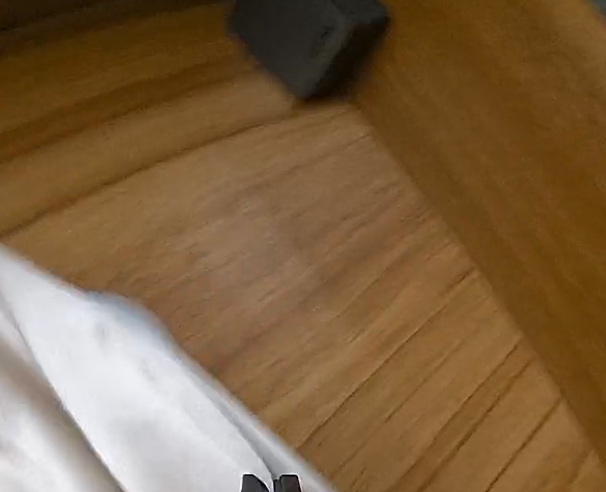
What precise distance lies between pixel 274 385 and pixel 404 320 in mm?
66

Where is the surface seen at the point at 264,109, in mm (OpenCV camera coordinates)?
(-17, -60, 272)

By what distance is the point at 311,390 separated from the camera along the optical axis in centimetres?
21.9

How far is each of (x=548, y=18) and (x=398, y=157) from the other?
0.316 feet

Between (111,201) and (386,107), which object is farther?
(386,107)

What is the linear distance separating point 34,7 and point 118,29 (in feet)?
0.13

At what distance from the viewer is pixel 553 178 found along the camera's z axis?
0.872ft

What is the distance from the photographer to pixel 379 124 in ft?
0.96

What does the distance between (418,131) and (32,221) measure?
0.17 m

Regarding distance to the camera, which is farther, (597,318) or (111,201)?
(597,318)

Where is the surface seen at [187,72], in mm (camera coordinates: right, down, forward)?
(-49, -76, 262)

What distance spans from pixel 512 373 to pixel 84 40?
0.770 ft

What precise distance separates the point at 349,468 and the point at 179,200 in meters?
0.12

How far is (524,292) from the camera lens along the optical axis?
28.2 cm

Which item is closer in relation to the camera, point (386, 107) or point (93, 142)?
point (93, 142)

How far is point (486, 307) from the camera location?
27.7cm

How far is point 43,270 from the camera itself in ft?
0.64

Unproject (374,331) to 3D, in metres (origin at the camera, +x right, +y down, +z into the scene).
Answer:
(0.028, 0.033, 0.243)

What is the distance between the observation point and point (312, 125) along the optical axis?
0.917 ft

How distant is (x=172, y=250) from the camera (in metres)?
0.22

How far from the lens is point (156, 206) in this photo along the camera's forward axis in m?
0.23
